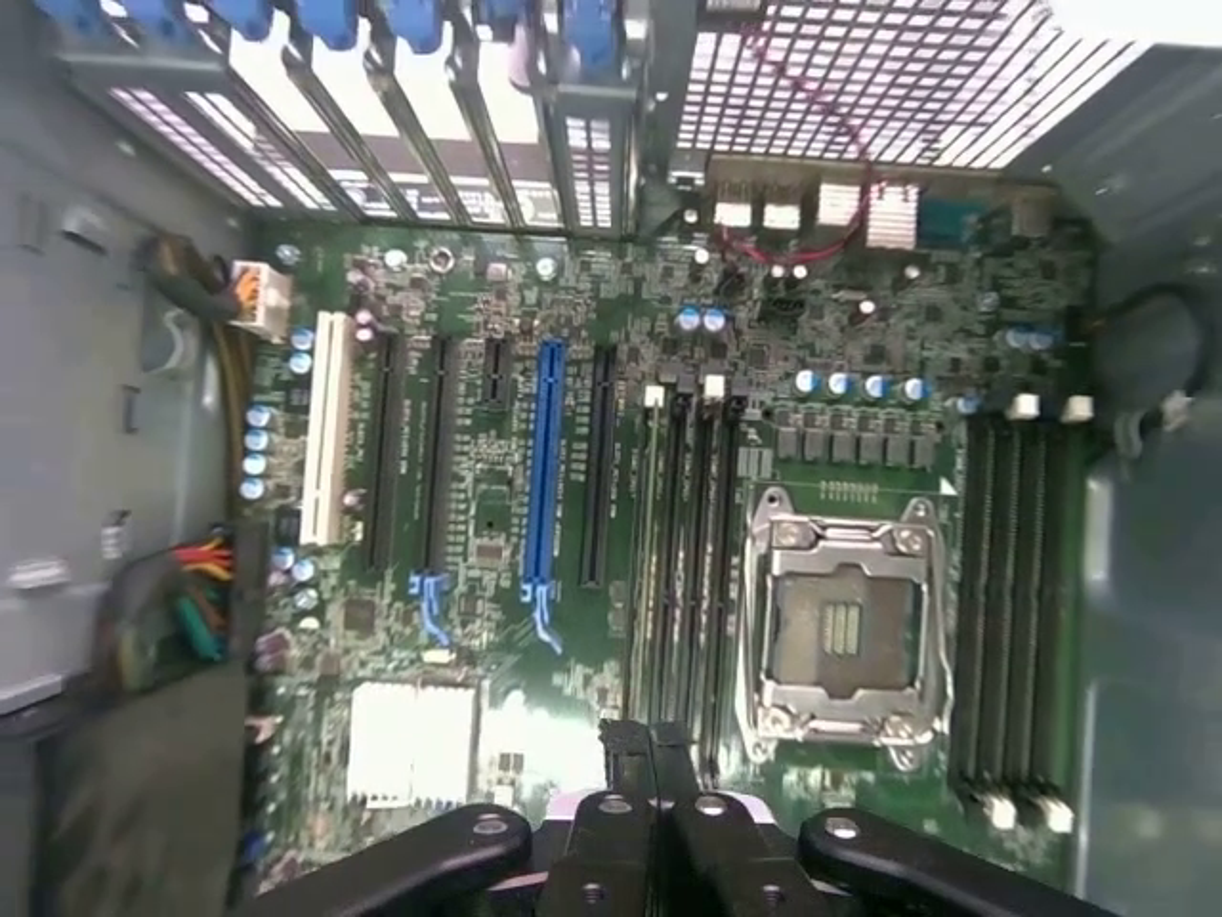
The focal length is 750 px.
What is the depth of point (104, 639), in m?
0.217
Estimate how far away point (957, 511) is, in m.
0.285
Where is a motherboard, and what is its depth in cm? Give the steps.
Location: (575, 486)
Edges: (277, 552), (1072, 550)
Apparent size = √((1072 - 277)² + (552 - 550)²) = 795 px
Real size ≈ 30.0 cm
Depth = focal length · real size / apparent size = 750 · 30.0 / 795 = 28.3 cm
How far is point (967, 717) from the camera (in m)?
0.281
